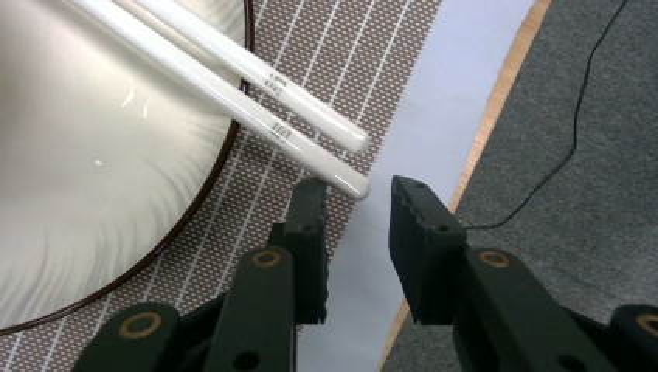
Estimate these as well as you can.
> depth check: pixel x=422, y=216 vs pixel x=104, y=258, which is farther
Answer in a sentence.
Of the pair pixel x=422, y=216 and pixel x=104, y=258, the one farther out is pixel x=104, y=258.
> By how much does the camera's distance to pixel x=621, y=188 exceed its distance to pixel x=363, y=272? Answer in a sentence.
The distance from the camera to pixel x=621, y=188 exceeds that to pixel x=363, y=272 by 703 millimetres.
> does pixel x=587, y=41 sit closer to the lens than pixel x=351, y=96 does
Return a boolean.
false
